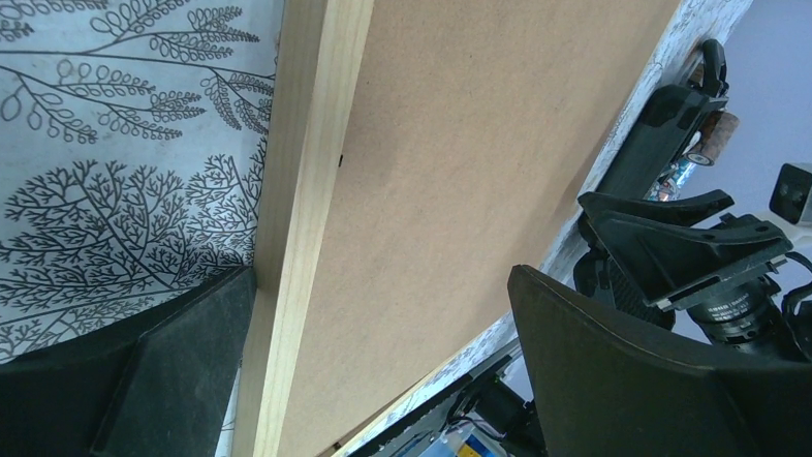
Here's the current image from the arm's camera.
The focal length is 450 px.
(1) does the brown backing board at (510, 42) fall within 2 inches of gripper tips
Answer yes or no.
Solution: No.
